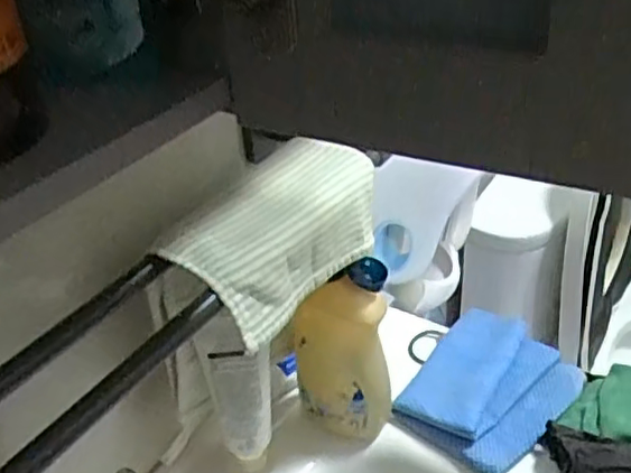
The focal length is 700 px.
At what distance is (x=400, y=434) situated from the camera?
24.38 inches

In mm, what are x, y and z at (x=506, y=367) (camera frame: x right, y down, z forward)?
(179, 123, 653)

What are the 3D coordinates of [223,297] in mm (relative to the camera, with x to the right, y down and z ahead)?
(-54, 36, 418)

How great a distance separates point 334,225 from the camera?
490 millimetres

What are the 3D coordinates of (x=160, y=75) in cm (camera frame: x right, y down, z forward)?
(-7.9, -8.2, 36.8)

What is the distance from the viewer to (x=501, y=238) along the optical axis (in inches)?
39.33

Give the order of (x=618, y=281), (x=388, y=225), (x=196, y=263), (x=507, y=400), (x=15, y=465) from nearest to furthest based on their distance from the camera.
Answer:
(x=15, y=465) → (x=196, y=263) → (x=507, y=400) → (x=388, y=225) → (x=618, y=281)

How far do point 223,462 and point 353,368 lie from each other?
0.14 meters

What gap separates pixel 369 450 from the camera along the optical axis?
61.3 centimetres

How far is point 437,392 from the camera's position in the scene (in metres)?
0.63

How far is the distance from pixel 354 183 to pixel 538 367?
0.936ft

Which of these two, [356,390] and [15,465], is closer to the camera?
[15,465]

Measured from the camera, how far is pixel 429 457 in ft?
1.98

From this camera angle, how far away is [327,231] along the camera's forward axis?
486 mm

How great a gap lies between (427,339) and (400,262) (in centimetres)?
9.6

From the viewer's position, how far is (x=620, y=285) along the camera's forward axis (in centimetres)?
120.1

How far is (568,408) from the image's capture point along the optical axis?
2.029 ft

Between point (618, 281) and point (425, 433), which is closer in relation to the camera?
point (425, 433)

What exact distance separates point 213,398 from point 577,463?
299mm

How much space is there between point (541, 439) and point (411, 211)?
244mm

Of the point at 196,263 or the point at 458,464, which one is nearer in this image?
the point at 196,263

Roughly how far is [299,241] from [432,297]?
46.1cm

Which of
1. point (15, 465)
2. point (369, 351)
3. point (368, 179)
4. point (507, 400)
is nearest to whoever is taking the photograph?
point (15, 465)
